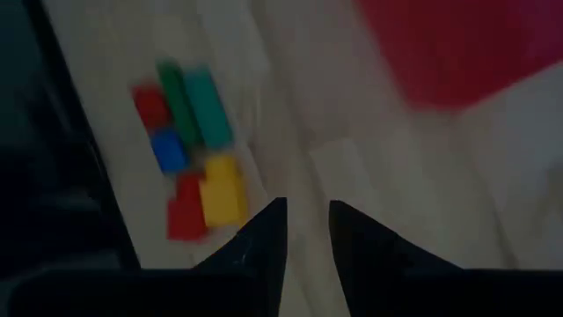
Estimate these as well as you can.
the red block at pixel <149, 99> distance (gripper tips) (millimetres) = 198
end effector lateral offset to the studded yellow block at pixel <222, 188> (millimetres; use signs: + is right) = -64
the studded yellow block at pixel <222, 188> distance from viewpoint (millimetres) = 243
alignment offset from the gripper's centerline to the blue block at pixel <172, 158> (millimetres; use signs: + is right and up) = (-108, -30)
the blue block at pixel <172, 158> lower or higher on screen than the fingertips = higher
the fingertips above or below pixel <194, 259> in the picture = above
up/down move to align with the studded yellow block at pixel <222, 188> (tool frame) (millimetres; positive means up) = -52
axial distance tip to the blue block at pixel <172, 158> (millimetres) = 136
